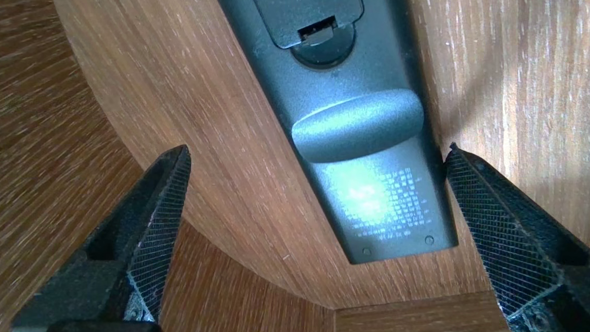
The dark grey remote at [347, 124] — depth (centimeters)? roughly 10.8cm
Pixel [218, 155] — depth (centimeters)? roughly 15.4cm
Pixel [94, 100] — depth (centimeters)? roughly 13.9cm
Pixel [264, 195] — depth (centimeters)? roughly 16.6cm
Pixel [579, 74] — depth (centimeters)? roughly 11.6cm
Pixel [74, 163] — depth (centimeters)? roughly 12.6cm
